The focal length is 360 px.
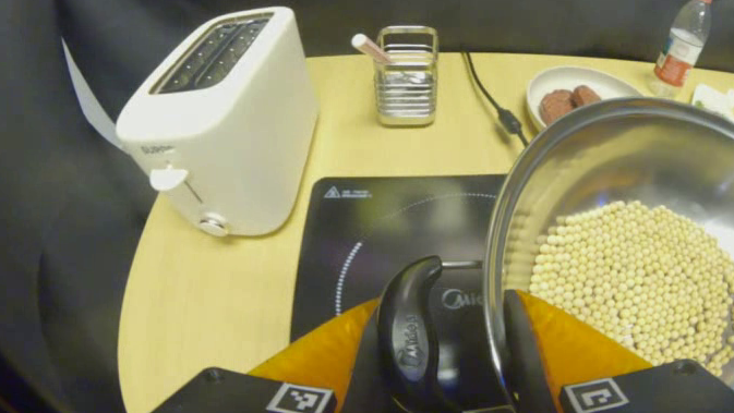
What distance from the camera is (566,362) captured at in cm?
8.5

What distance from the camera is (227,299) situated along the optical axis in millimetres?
330

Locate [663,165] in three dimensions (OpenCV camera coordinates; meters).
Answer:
(0.216, -0.025, 0.188)

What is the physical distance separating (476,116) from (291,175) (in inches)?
10.46

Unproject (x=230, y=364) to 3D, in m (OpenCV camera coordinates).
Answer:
(-0.139, 0.177, 0.289)

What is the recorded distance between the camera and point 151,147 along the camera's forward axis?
0.784 ft

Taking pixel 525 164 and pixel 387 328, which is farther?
pixel 525 164

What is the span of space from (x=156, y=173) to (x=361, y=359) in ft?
0.789

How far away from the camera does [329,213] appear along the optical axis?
0.319 m

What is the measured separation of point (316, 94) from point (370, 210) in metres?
0.287

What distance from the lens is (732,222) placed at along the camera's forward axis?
16.3cm

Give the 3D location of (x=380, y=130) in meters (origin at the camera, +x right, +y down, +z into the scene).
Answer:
(0.016, -0.113, 0.450)

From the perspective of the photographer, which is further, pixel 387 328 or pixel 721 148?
pixel 721 148

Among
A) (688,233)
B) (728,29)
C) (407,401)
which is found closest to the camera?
(407,401)

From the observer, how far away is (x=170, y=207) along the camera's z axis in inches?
15.95

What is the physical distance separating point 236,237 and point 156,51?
46.4 centimetres

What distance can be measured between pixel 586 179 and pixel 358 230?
19.0 cm

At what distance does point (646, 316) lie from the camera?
0.523ft

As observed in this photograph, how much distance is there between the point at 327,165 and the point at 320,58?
0.906 ft

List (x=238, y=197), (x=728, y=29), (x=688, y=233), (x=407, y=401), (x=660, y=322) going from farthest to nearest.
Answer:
(x=728, y=29) → (x=238, y=197) → (x=688, y=233) → (x=660, y=322) → (x=407, y=401)

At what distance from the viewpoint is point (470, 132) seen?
431mm

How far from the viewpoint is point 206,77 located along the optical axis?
273mm

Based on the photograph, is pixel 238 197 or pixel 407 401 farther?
pixel 238 197
